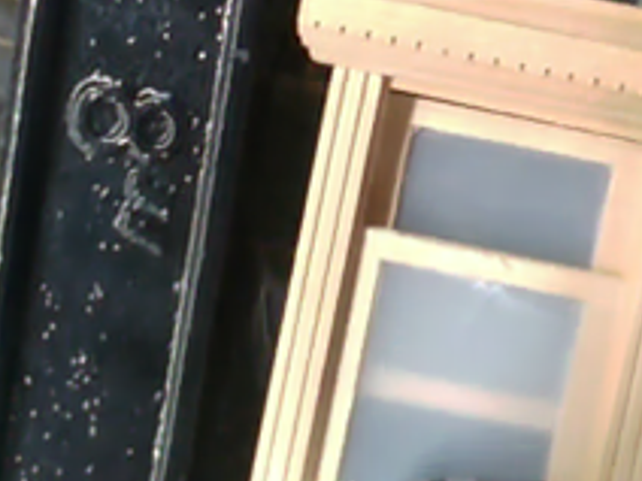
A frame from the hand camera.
i need the depth for pixel column 346, row 161
(in inches) I'd say 10.0 inches.
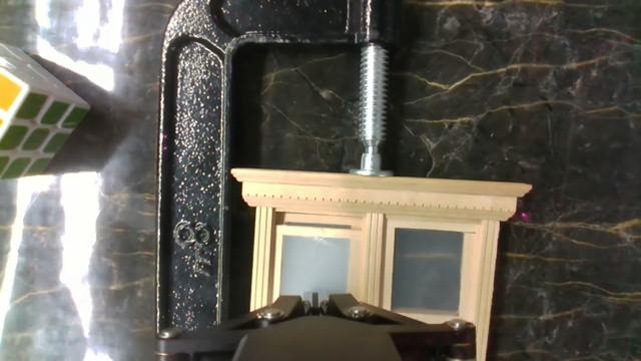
i need the depth for pixel column 198, row 85
(in inches) I'd say 10.2 inches.
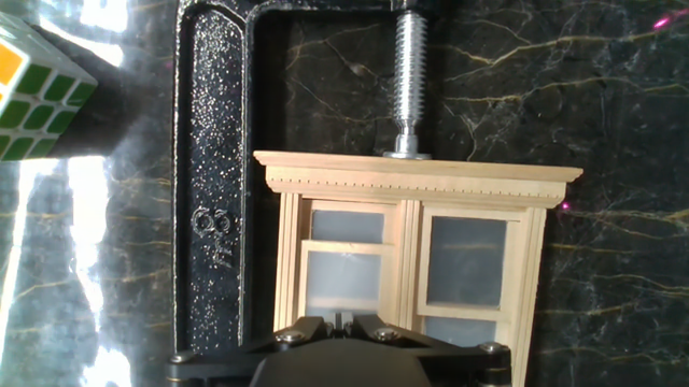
i need the depth for pixel column 196, row 323
(in inches) I'd say 10.5 inches.
